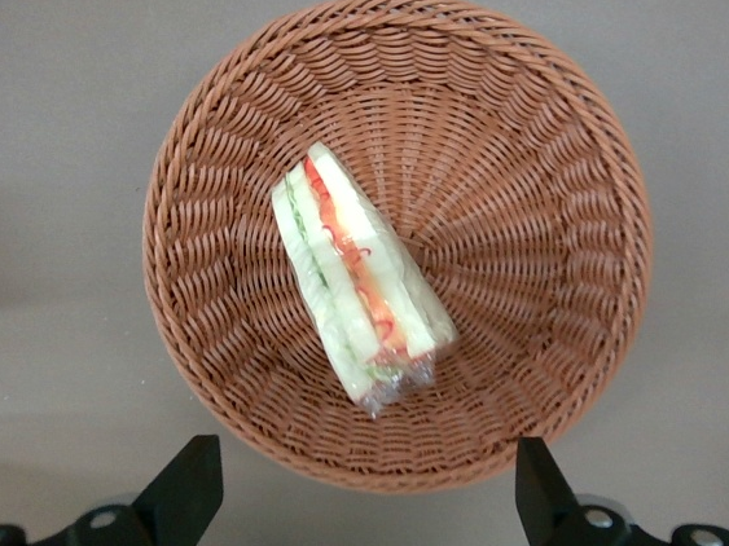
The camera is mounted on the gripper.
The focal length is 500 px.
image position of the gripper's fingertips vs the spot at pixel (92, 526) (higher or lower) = higher
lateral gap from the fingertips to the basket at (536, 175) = right: 93 millimetres
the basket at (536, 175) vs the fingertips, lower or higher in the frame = higher
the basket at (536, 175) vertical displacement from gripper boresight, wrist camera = up: 94 millimetres
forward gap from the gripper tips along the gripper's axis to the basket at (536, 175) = 170 millimetres
